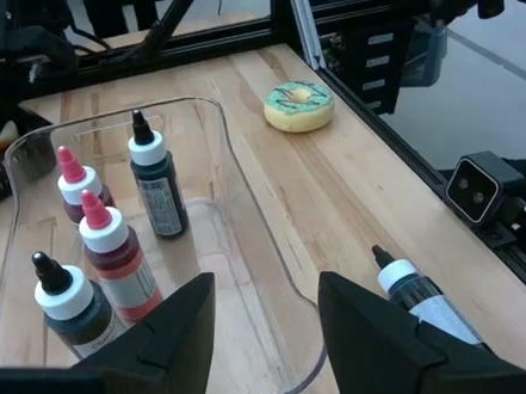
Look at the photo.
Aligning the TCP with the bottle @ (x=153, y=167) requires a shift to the left.
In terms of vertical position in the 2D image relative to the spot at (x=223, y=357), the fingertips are further up.
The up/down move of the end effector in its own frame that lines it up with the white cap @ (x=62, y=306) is 0.059 m down.
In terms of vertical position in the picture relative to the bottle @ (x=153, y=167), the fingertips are further down.
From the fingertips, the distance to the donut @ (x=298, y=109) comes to 0.363 m.
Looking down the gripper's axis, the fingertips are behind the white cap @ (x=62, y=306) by 0.080 m.
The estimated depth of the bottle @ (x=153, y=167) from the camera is 0.299 m.
